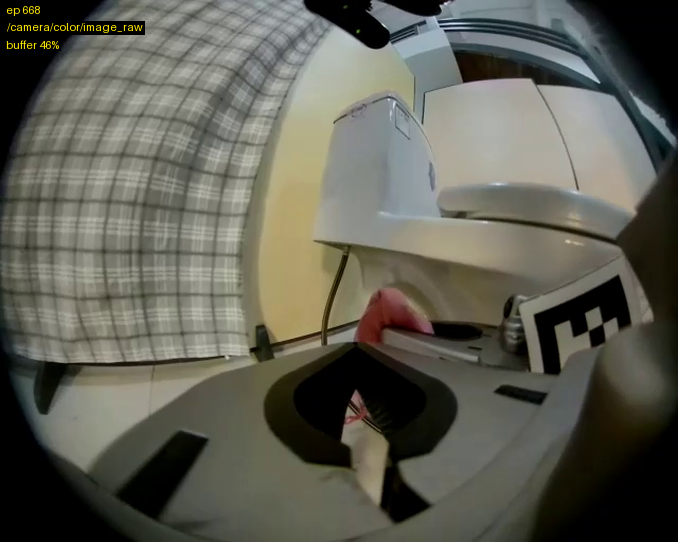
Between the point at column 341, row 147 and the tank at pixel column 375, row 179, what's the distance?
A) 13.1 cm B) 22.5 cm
A) 13.1 cm
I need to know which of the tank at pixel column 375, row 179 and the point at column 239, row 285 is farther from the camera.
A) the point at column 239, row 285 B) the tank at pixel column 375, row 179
A) the point at column 239, row 285
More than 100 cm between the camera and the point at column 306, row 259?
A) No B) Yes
A) No
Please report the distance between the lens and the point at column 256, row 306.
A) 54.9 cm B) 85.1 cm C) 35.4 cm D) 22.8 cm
C) 35.4 cm
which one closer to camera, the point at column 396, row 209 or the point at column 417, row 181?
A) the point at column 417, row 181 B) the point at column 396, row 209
B) the point at column 396, row 209
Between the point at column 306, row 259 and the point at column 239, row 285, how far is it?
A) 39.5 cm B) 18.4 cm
B) 18.4 cm
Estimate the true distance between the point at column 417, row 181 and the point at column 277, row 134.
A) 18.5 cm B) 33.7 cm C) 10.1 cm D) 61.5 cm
B) 33.7 cm
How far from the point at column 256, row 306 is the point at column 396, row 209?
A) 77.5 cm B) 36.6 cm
B) 36.6 cm
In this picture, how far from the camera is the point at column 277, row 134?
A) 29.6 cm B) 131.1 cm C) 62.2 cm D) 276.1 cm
A) 29.6 cm
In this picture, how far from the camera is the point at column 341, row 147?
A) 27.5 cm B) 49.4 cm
A) 27.5 cm
